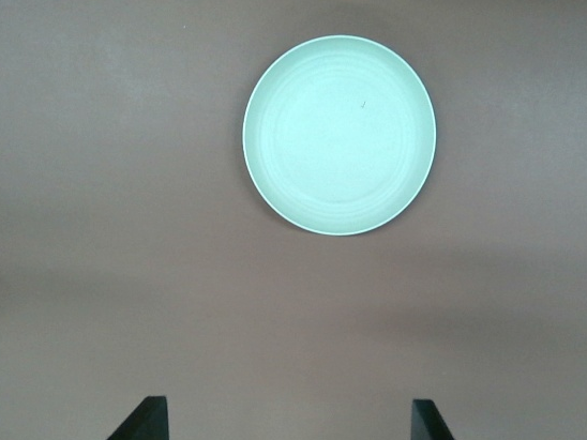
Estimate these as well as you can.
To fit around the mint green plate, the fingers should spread 22.6 centimetres.
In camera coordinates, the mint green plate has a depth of 50.2 centimetres.
